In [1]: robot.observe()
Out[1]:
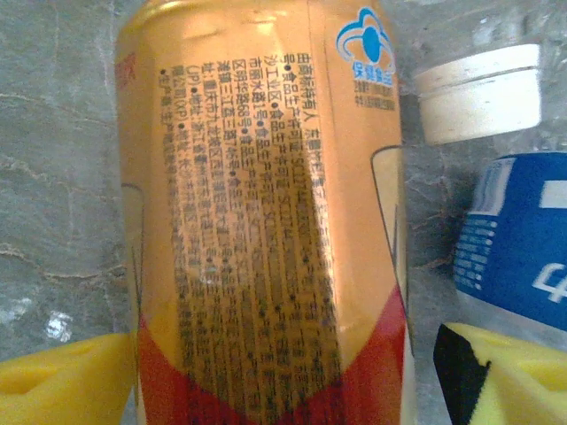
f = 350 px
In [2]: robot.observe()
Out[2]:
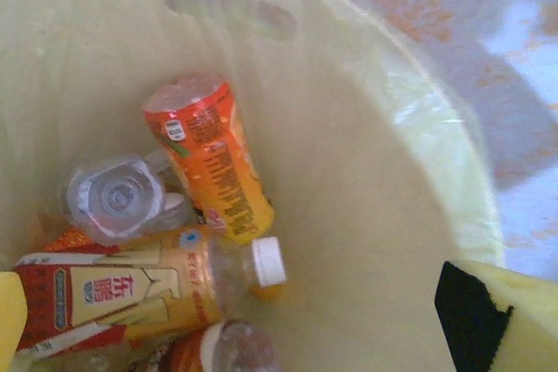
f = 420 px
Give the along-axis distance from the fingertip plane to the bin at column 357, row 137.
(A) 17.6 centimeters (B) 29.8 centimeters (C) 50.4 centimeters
(A) 17.6 centimeters

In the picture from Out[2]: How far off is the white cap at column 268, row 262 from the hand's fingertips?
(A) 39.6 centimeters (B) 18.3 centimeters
(B) 18.3 centimeters

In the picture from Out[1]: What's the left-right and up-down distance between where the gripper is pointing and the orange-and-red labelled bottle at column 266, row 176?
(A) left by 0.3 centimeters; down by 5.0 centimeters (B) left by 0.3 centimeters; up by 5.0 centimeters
(B) left by 0.3 centimeters; up by 5.0 centimeters

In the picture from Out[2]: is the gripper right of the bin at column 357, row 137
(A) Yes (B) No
(B) No

